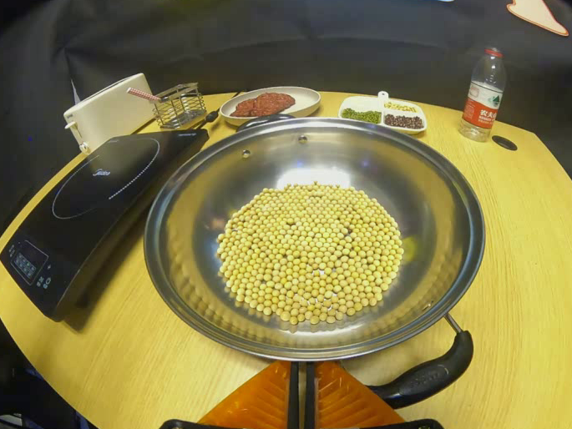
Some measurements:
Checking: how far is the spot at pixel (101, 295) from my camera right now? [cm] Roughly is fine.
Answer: 24 centimetres or so.
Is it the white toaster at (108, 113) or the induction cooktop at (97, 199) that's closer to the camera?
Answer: Pretty sure it's the induction cooktop.
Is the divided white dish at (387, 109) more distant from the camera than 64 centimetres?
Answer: no
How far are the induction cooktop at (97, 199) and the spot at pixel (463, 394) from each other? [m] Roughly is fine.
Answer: About 0.45 metres.
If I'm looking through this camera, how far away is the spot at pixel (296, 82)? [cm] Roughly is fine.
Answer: I'd estimate 61 centimetres.
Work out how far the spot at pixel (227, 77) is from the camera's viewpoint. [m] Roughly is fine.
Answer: It's 0.65 metres away.
